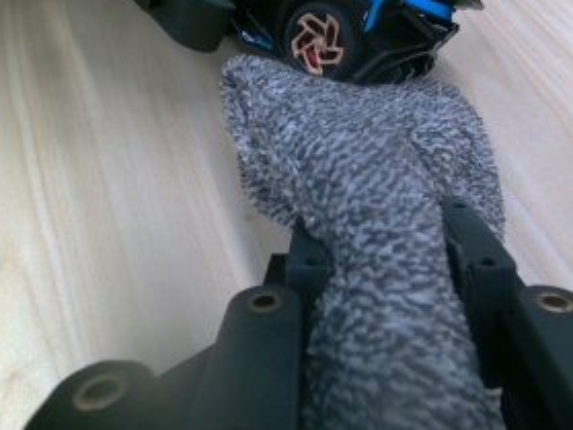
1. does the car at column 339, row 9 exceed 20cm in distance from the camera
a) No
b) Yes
a) No
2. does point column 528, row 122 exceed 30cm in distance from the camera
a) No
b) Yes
a) No
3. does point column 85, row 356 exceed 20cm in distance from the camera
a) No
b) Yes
a) No
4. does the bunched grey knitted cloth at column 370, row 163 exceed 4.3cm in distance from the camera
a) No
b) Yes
b) Yes
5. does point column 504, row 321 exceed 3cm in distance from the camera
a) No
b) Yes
b) Yes
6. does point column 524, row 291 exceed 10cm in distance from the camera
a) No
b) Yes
a) No
